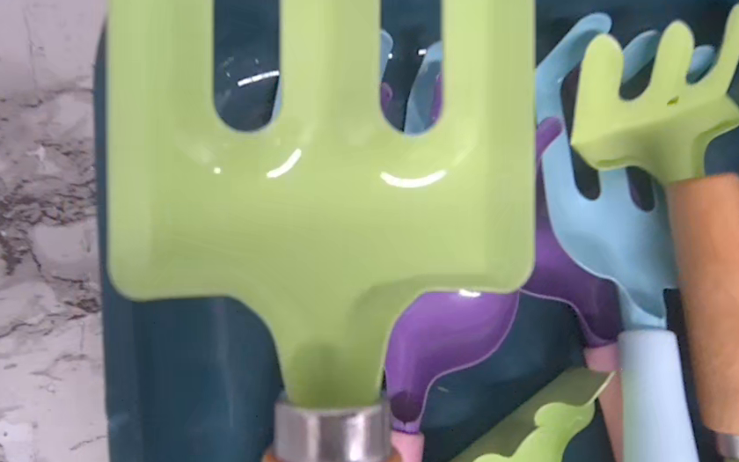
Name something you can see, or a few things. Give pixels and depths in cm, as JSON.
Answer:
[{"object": "lime-green three-tined hand rake", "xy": [320, 179], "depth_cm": 8.5}]

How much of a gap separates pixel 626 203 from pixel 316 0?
176 millimetres

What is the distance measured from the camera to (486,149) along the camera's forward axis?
8.8cm

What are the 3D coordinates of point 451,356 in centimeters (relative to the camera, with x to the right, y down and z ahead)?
(2.7, 3.9, 20.4)

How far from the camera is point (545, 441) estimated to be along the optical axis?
8.02 inches

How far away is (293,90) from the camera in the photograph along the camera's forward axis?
86mm

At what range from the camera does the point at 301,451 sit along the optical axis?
0.080m

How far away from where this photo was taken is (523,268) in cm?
9.2

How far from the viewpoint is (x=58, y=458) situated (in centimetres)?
20.2

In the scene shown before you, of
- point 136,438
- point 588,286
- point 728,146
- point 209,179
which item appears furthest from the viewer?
point 728,146

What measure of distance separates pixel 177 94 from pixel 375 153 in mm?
29

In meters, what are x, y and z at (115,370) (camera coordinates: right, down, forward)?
(-0.063, 0.032, 0.143)

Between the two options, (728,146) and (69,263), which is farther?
(728,146)

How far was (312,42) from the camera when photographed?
86 mm

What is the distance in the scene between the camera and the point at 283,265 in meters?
0.084

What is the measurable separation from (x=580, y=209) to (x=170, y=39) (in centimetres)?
17.5

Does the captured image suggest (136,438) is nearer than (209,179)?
No

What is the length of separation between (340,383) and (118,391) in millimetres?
82
